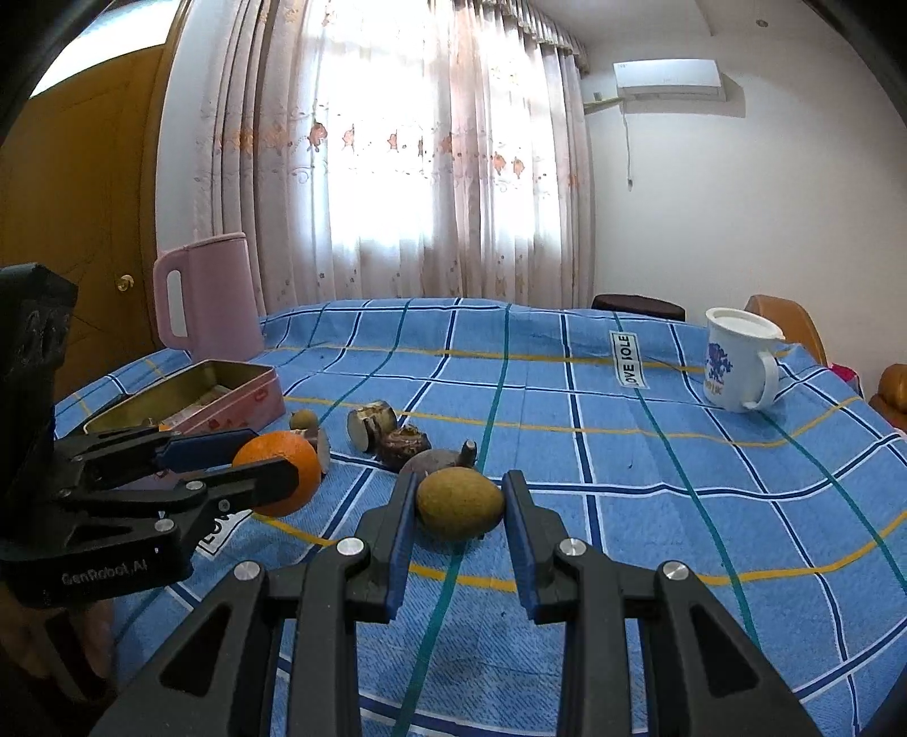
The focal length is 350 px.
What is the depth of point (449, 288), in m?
1.528
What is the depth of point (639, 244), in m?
2.098
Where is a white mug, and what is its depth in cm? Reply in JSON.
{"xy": [741, 367], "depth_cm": 27.3}
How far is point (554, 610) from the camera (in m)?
0.064
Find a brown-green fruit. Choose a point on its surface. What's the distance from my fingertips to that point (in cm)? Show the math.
Where the fingertips would meet: pixel (459, 486), depth ≈ 12.9 cm
Brown-green fruit: pixel (458, 502), depth ≈ 10.2 cm
Forward = object depth − fingertip depth = 10.2 − 12.9 = -2.7 cm
Right of the fingertips ≈ -0.1 cm
Down from the fingertips ≈ -0.2 cm
Distance = √(forward² + right² + down²) = √((-2.7)² + (-0.1)² + (-0.2)²) = 2.7 cm
